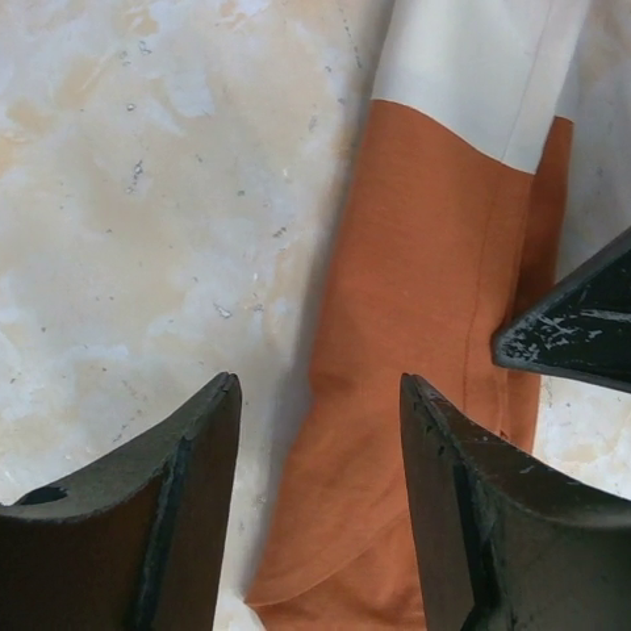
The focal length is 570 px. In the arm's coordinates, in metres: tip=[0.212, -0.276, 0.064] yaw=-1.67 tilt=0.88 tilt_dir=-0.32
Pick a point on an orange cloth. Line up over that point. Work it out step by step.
Orange cloth: pixel (446, 210)
Spot straight below the gripper: (280, 367)
Gap right in the image ≈ 0.054 m
Gap up in the image ≈ 0.054 m
Image right, in the arm's axes = (cos(yaw), sin(yaw)) = (cos(-1.67), sin(-1.67)) = (-0.099, -0.995)
Image up, in the arm's axes = (-sin(yaw), cos(yaw)) = (0.995, -0.099)
Move = gap right · image right + gap up · image up = 0.054 · (-0.099, -0.995) + 0.054 · (0.995, -0.099) = (0.048, -0.059) m
Goal = tip + move = (0.212, -0.276) + (0.048, -0.059) = (0.260, -0.335) m
Distance to move = √(0.048² + (-0.059)²) = 0.076 m
Lined up before the move (within 0.02 m)? 0.076 ≥ 0.02, so no
